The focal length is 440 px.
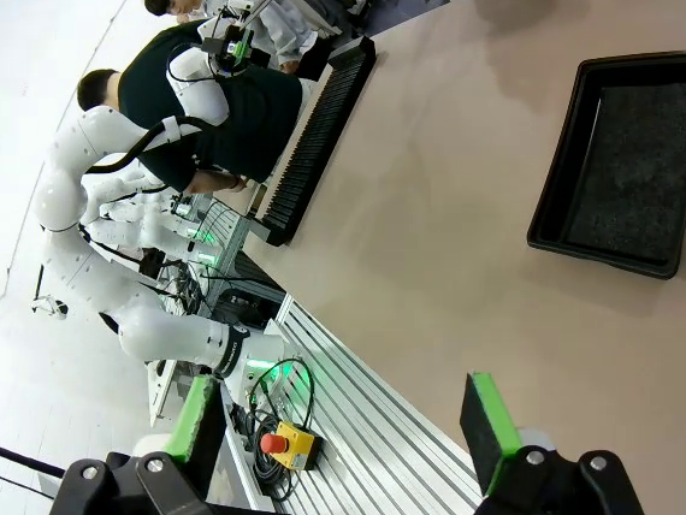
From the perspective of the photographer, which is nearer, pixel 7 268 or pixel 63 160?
pixel 63 160

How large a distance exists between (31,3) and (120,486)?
5.586 m

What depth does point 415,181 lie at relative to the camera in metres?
0.569

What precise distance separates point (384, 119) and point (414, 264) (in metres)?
0.320

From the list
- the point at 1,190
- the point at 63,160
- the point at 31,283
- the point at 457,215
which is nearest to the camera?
the point at 457,215

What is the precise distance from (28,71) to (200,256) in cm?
390.7

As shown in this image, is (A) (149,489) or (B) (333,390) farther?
(B) (333,390)

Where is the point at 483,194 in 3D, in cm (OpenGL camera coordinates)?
(15.1, 6.8, -44.8)

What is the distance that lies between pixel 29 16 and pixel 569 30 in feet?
17.796

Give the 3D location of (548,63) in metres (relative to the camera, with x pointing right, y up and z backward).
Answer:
(0.234, 0.220, -0.420)

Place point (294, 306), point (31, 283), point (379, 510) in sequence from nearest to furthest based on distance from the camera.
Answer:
point (379, 510) < point (294, 306) < point (31, 283)

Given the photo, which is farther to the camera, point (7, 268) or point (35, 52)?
point (7, 268)

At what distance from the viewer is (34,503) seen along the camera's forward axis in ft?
6.815

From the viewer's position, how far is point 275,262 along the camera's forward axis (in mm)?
900

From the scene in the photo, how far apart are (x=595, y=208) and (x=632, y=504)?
0.296 m

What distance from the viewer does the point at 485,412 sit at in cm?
10.8

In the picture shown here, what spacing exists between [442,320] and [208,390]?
13.34 inches

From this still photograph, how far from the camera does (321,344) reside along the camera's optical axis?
912mm

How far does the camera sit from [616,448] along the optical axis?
232 millimetres

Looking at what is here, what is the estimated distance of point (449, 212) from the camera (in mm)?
487

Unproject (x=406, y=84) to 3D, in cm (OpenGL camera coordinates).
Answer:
(10.9, 29.4, -69.4)

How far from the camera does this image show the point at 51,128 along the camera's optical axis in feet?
13.092

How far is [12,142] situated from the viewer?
3813 millimetres
